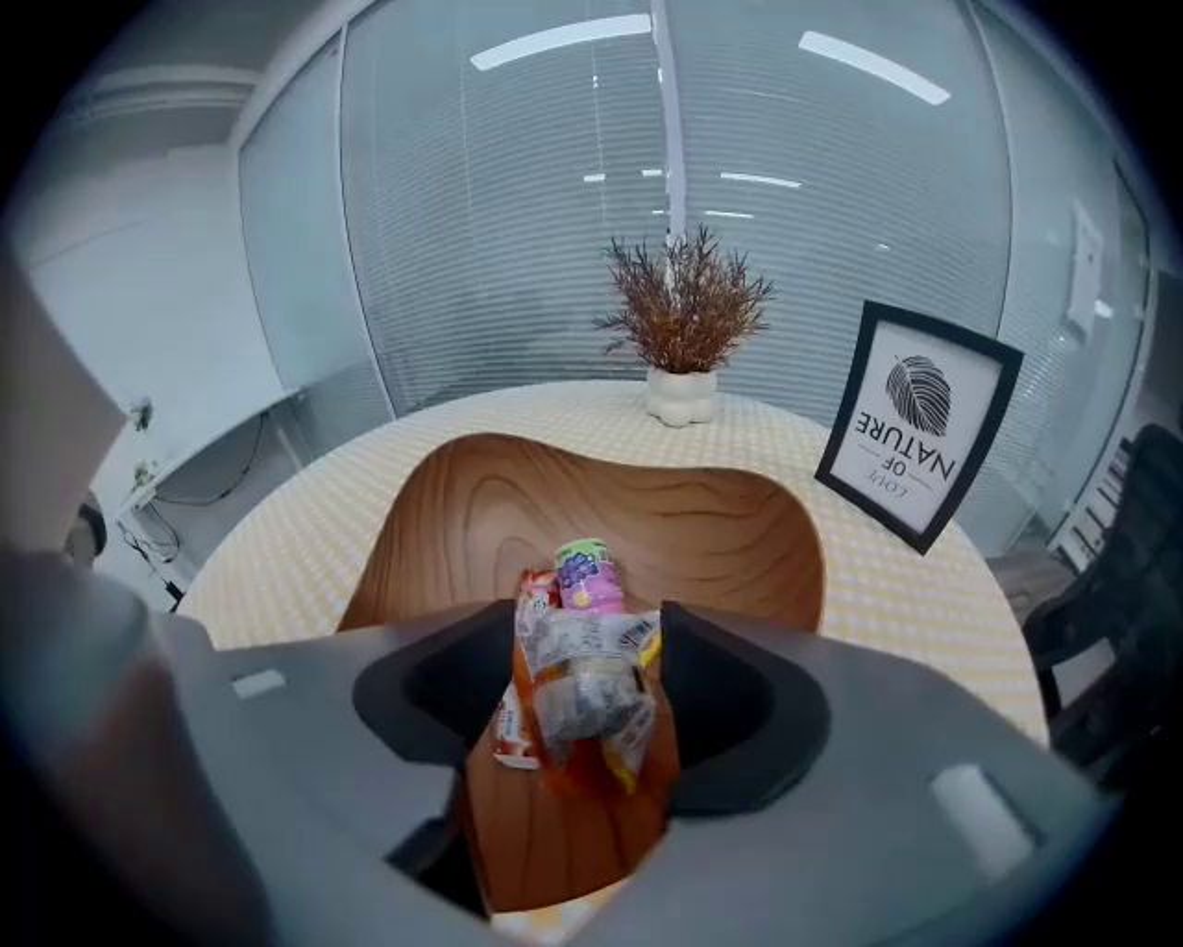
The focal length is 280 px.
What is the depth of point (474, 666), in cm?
6.6
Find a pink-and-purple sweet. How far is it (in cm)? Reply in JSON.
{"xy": [586, 576], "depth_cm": 15.8}
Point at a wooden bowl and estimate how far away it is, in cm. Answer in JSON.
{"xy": [610, 500], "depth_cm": 20.9}
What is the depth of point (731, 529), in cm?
15.5
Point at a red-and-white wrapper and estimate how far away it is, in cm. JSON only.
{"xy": [509, 716], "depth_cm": 10.4}
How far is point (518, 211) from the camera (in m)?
0.55
